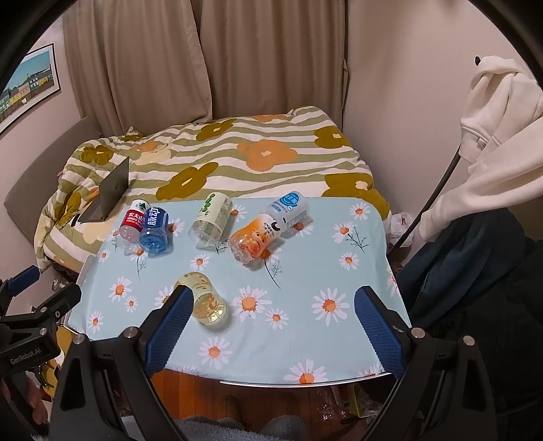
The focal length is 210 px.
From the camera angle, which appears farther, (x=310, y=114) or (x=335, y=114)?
(x=335, y=114)

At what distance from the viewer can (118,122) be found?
4.151 feet

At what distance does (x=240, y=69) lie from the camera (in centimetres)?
114.9

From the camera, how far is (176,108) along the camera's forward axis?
4.164 ft

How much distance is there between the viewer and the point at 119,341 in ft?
0.20

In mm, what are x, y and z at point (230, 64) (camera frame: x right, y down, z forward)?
(-291, -1190, 1110)

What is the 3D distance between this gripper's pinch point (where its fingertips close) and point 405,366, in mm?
91

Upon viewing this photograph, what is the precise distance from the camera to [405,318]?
24.1 centimetres

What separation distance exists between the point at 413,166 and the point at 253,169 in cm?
70.4

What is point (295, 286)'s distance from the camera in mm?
356

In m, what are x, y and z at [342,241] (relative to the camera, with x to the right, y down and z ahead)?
(0.146, 0.021, 0.412)

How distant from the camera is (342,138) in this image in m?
1.01

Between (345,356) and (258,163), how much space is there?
2.788ft

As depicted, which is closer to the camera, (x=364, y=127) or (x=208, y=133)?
(x=364, y=127)

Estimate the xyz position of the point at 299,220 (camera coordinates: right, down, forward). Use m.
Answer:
(0.057, -0.022, 0.425)

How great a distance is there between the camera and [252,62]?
43.64 inches

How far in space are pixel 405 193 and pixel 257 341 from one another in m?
0.86

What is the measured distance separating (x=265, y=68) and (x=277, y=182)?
3.460 ft

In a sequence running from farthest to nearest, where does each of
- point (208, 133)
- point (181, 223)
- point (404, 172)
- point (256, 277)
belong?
point (208, 133), point (404, 172), point (181, 223), point (256, 277)

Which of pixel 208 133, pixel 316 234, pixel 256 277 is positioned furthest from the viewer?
pixel 208 133

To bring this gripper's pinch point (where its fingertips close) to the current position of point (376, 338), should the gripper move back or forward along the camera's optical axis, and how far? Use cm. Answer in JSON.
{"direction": "back", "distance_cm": 4.6}

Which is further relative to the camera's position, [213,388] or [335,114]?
[335,114]

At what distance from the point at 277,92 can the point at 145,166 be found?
3.521ft

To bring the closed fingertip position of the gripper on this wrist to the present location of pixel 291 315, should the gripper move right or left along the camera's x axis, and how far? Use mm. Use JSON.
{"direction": "right", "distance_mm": 30}

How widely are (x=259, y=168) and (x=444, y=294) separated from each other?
84.0 centimetres

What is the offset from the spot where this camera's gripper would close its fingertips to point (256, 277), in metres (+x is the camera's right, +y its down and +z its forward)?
(-0.028, 0.047, 0.241)

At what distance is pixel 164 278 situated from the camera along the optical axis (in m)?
0.37
